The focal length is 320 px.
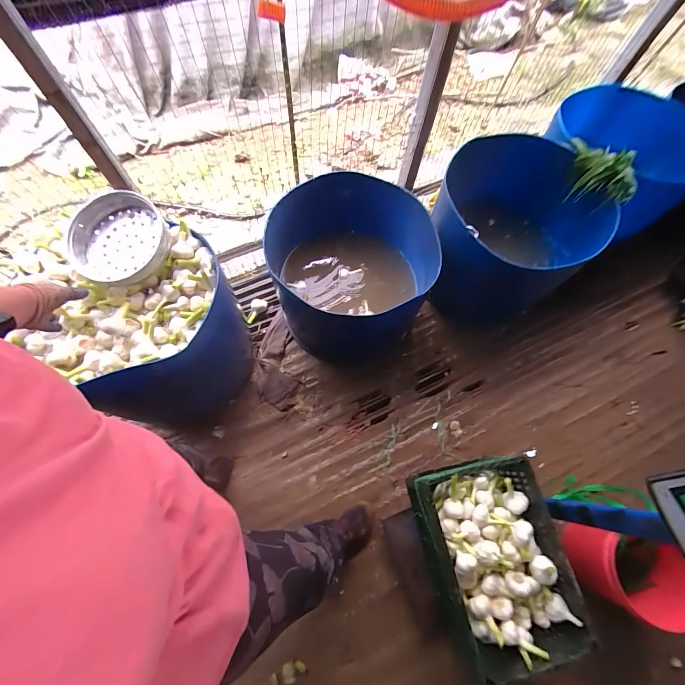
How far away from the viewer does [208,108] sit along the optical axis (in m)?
1.94

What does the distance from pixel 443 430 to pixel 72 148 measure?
2.50 metres

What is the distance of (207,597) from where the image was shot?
1.097 feet

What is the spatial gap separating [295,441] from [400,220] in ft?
2.94

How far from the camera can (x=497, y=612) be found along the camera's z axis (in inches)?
29.70

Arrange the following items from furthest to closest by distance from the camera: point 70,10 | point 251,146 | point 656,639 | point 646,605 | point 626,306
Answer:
point 251,146 → point 626,306 → point 656,639 → point 646,605 → point 70,10

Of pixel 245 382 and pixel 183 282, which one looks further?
pixel 245 382

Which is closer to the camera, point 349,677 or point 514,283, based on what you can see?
point 349,677

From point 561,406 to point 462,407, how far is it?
360 mm

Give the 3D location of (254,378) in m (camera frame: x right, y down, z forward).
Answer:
(-0.336, 0.138, 1.233)

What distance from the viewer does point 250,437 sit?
3.802 feet

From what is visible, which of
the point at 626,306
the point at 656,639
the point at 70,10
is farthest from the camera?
the point at 626,306

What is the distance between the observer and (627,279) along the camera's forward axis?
1.38 metres

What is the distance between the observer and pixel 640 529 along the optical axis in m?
0.69

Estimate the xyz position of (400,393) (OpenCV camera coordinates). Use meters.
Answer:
(0.220, 0.197, 1.235)

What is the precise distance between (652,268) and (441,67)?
3.881ft

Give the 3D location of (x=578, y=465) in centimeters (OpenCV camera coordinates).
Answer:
(81.7, 42.7, 111.8)

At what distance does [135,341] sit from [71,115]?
0.49m

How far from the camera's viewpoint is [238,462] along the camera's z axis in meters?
1.12

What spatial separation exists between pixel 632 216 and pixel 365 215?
1054 millimetres

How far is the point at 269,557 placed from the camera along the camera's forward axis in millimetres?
557

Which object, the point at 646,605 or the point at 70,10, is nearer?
the point at 70,10

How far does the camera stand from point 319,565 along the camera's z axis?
642 millimetres
